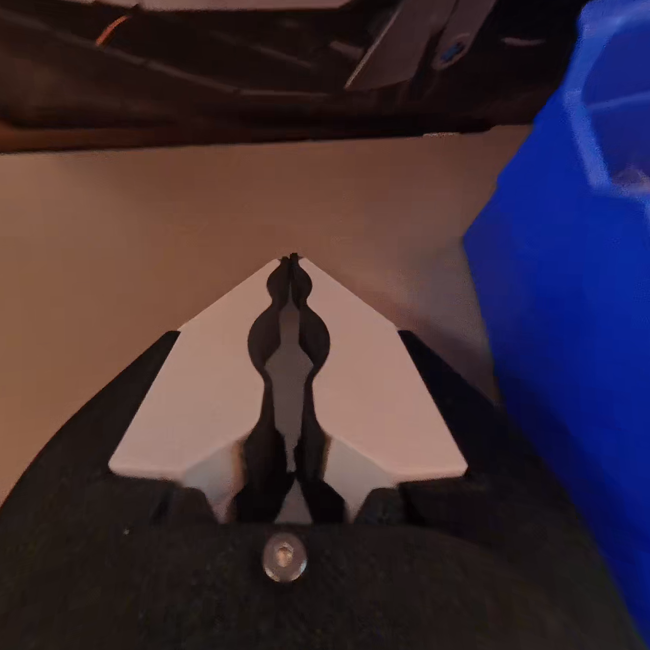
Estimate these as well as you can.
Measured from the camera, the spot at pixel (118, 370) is 163 mm away.
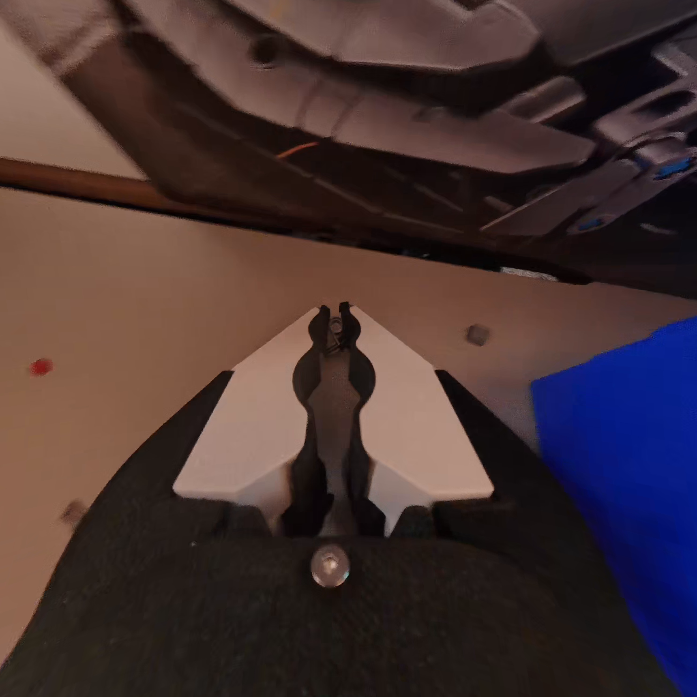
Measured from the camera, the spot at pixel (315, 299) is 172 mm away.
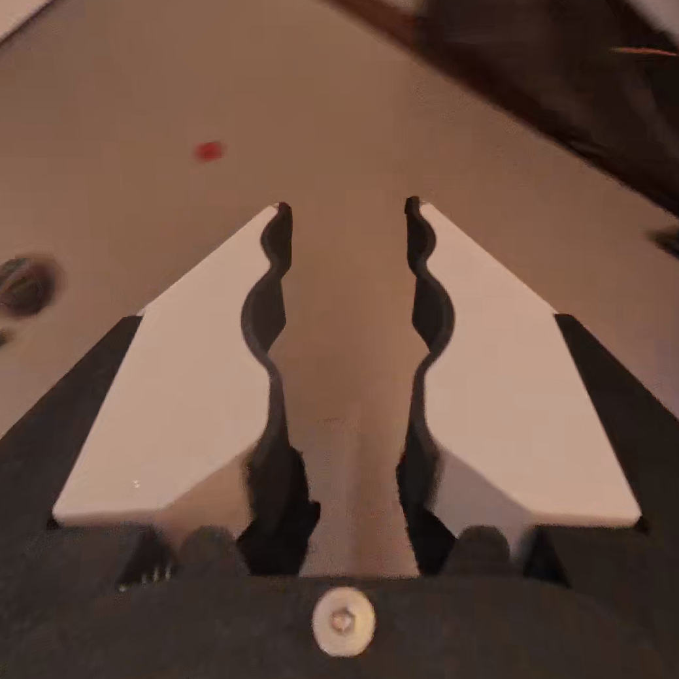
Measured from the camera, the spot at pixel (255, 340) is 91 mm away.
